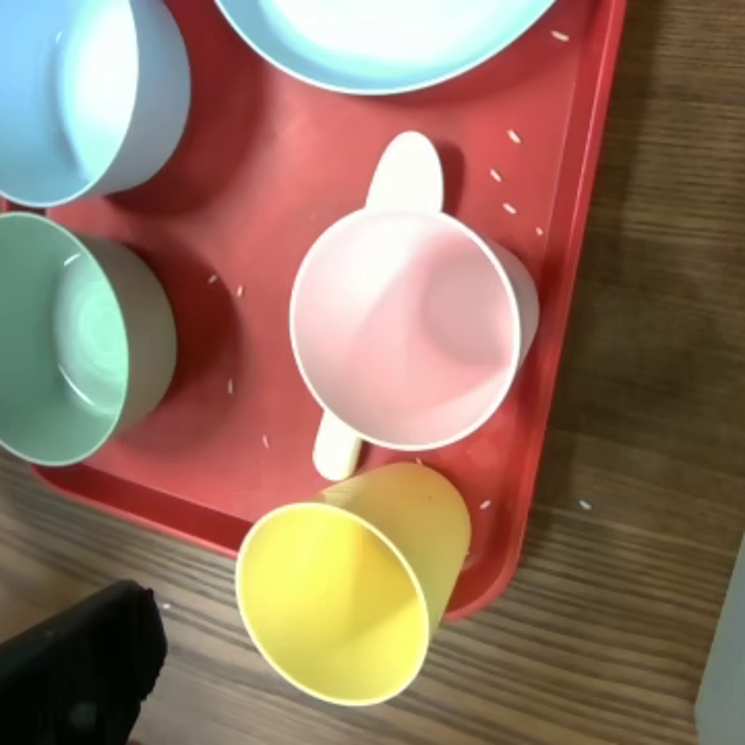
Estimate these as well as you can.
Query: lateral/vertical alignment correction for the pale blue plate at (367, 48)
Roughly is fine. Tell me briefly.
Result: About 4 centimeters to the left and 8 centimeters up.
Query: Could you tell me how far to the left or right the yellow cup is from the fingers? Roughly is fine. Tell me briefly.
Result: 5 centimeters to the left.
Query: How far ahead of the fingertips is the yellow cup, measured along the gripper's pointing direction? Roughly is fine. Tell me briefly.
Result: 16 centimeters or so.
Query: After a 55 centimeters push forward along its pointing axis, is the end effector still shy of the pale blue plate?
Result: No
